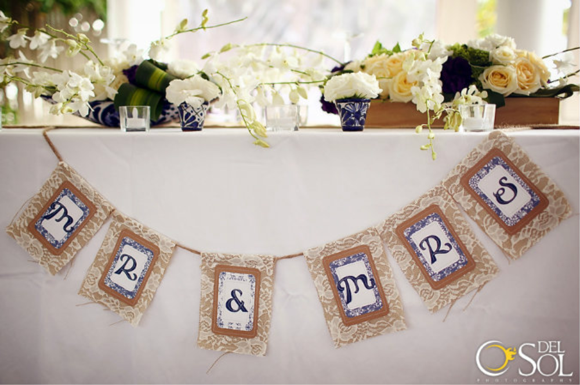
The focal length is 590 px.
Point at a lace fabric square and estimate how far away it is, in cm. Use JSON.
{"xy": [437, 249], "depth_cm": 104.6}
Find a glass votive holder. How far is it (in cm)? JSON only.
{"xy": [477, 117], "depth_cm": 106.6}
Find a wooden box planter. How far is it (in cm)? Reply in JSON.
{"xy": [502, 114], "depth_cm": 125.4}
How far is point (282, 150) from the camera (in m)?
1.056
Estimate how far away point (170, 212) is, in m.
1.098
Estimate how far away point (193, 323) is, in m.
1.108
